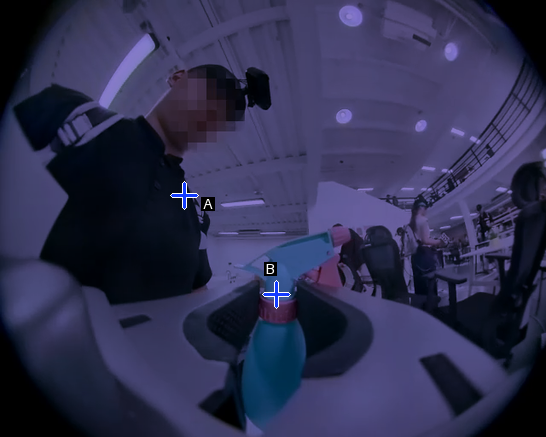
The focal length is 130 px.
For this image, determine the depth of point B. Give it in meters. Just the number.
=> 0.084
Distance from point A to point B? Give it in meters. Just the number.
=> 0.378
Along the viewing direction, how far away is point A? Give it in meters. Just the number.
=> 0.325
